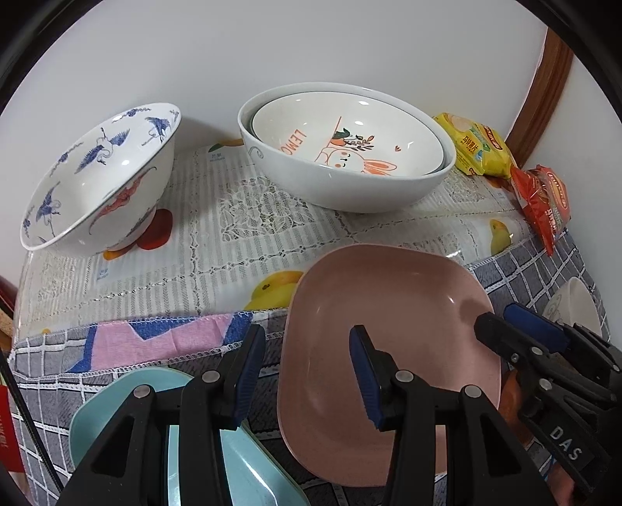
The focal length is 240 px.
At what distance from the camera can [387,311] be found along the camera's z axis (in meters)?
0.149

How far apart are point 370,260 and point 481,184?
26.2 centimetres

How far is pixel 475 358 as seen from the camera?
12.6 cm

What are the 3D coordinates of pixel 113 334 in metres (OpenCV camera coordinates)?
(-0.140, 0.046, 0.126)

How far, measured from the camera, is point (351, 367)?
13.3 centimetres

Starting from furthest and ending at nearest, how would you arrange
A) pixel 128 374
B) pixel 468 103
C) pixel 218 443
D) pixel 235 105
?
1. pixel 468 103
2. pixel 235 105
3. pixel 128 374
4. pixel 218 443

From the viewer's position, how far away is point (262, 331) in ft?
0.364

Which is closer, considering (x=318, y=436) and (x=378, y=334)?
(x=318, y=436)

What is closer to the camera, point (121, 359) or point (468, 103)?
point (121, 359)

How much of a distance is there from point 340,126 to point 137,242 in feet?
0.825

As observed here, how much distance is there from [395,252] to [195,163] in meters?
0.230

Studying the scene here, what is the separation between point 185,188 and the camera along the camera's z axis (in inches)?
8.32

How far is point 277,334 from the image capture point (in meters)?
0.139

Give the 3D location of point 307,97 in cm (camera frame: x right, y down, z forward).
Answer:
(0.1, -19.6, 21.9)

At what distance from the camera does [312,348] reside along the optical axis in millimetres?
133

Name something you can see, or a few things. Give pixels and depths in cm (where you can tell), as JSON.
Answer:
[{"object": "blue crane bowl", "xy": [104, 175]}, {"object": "light blue plate", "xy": [248, 467], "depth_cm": 8.5}, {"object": "pink square plate", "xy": [388, 343], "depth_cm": 14.1}]

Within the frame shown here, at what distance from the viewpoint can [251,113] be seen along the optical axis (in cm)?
18.2

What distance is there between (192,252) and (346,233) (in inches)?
4.88
